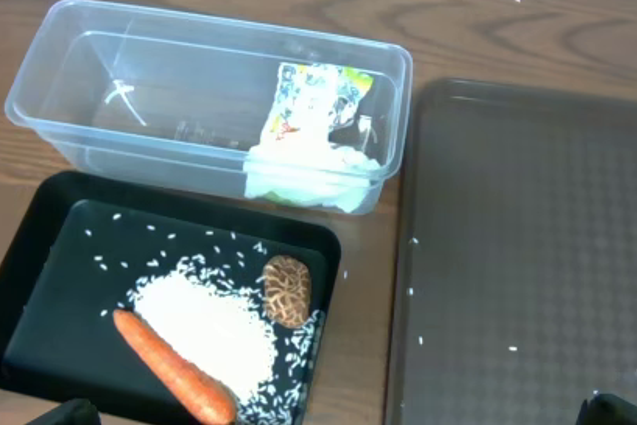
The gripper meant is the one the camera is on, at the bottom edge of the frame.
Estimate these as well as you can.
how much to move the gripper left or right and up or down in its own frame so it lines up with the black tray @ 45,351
24.8 cm to the left; 19.3 cm down
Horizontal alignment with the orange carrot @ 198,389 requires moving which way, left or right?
Left
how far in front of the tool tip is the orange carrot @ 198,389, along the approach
23.0 cm
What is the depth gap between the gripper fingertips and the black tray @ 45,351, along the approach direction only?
26.7 cm
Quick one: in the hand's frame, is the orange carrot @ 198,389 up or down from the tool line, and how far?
20.1 cm down
